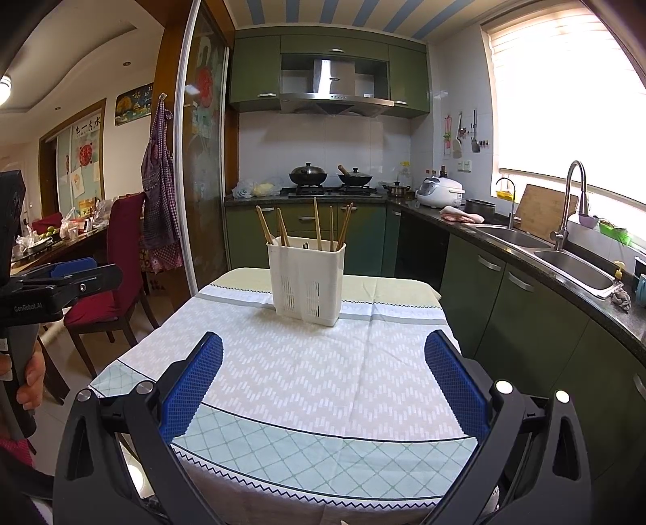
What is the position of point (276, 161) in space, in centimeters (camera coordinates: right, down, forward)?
(-42.1, -99.4, 217.1)

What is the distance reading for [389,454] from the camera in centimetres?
22.5

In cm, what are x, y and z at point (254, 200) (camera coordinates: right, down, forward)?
(-50.3, -49.6, 177.8)

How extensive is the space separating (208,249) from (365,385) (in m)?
1.44

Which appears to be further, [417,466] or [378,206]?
[378,206]

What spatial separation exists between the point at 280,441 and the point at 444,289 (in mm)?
1136

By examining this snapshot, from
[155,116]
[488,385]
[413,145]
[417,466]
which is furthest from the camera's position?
[413,145]

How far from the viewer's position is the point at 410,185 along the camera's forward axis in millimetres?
2285

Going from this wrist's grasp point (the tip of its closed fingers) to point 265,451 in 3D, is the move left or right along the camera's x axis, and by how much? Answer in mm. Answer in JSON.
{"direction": "left", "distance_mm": 68}

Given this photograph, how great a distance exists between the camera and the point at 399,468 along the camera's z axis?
205mm

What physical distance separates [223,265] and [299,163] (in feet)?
3.83

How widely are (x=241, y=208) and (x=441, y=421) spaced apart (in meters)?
1.84

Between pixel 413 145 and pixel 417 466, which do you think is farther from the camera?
pixel 413 145

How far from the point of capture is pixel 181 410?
0.07m

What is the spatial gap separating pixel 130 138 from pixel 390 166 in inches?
112.66

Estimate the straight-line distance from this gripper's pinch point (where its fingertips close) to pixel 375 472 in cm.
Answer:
21.7

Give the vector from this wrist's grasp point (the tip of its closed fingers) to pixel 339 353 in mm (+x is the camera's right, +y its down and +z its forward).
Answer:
(30, 112, 278)

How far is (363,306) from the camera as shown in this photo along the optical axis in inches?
21.64

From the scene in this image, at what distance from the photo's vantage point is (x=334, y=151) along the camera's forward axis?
2.20 meters

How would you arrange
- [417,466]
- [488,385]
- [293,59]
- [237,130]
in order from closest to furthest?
[488,385] < [417,466] < [293,59] < [237,130]

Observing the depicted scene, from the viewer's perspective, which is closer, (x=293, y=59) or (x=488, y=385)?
(x=488, y=385)

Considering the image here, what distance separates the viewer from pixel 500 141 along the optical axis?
119.8cm

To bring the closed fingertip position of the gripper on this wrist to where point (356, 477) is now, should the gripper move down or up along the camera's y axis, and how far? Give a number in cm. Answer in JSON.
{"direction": "down", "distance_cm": 19.6}

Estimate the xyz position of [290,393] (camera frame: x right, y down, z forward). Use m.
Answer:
(-0.044, 0.182, 0.325)

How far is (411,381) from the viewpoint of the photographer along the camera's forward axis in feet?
1.11

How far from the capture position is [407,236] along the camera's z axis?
156.6 centimetres

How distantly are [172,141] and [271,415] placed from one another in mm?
1428
